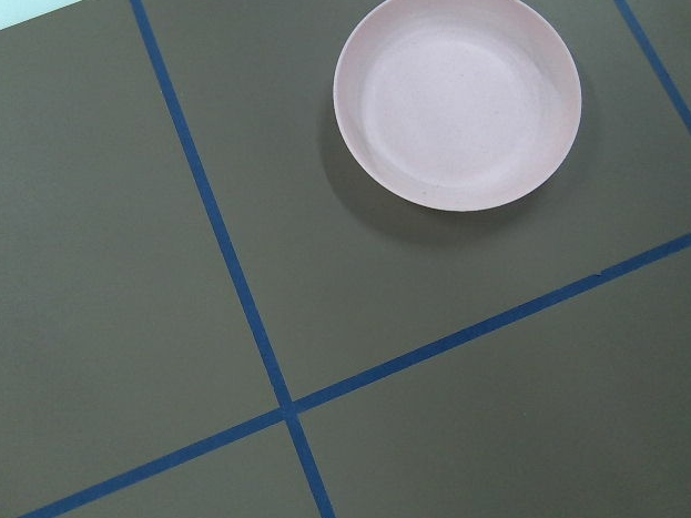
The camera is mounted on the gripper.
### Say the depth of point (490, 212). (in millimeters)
About 426 mm from the camera.

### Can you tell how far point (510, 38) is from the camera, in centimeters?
About 44.6 cm from the camera.

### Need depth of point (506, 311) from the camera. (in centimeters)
Roughly 41.1 cm from the viewpoint.

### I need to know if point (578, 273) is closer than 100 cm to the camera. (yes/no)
yes

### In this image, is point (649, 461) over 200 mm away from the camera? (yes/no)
yes

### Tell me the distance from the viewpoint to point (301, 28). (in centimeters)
I'd estimate 45.8 cm.

